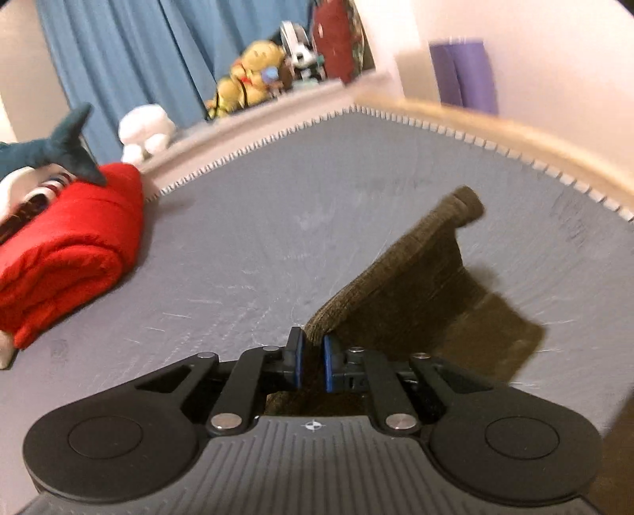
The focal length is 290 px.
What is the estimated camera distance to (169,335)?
40.0 cm

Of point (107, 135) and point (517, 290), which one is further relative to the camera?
point (107, 135)

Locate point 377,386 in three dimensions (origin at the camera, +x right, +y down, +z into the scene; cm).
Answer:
(1.6, 3.2, 7.3)

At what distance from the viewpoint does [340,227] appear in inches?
18.17

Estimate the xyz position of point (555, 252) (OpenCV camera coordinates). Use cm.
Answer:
(29.4, -1.6, 27.7)

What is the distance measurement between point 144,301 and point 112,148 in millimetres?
1412

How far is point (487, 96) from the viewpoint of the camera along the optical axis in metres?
0.745

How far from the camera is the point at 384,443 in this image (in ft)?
0.165

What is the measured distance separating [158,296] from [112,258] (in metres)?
0.192

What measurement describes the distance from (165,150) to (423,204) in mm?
973

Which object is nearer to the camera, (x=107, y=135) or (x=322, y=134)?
(x=322, y=134)

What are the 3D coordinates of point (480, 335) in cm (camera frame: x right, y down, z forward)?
(14.0, 5.9, 22.0)

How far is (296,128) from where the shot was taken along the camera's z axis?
1.057 meters

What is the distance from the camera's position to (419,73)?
3.193 ft

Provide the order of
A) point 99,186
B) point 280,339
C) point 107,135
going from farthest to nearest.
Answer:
point 107,135, point 99,186, point 280,339

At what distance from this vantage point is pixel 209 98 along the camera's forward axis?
4.518 ft

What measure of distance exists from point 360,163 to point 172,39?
1.458 m

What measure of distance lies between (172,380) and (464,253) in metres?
0.346

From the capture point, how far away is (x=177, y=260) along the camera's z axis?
57.1cm

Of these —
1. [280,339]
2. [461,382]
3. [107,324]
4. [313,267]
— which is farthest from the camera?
[107,324]

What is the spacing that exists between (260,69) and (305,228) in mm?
941

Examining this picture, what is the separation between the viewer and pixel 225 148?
3.321 feet

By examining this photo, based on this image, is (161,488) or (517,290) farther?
(517,290)
